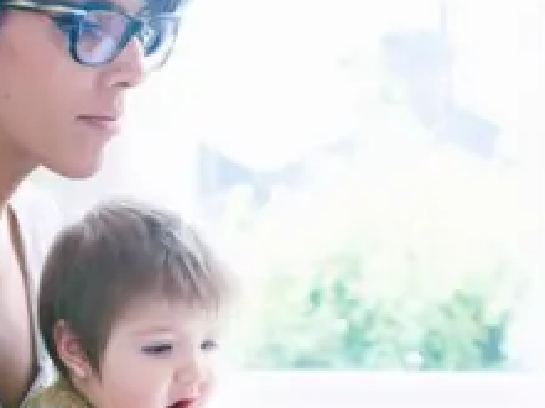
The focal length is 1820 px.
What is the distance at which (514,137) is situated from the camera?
321cm

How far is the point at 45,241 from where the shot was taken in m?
1.82

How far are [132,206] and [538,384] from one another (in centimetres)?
165

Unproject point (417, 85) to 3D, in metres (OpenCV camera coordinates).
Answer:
(0.26, -0.21, 3.25)

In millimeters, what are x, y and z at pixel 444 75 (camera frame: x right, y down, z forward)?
(306, -229, 3241)

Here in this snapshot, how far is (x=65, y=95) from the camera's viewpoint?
1.59 meters

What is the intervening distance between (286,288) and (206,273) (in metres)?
1.67

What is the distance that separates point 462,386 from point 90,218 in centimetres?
163

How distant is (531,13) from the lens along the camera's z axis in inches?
127

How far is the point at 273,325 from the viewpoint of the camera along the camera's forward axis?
127 inches

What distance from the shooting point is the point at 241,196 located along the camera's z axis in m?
3.26

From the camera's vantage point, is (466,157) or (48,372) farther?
(466,157)

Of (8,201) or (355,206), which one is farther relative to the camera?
(355,206)

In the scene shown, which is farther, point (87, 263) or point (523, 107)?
point (523, 107)

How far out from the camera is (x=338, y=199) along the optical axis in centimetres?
325

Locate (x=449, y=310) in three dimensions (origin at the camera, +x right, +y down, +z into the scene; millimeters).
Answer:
(313, 188, 3205)

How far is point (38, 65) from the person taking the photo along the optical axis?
5.15ft

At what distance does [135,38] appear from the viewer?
1.60 m

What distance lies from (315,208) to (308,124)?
152mm

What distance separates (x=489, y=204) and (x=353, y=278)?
0.90ft

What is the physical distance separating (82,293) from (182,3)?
29 centimetres
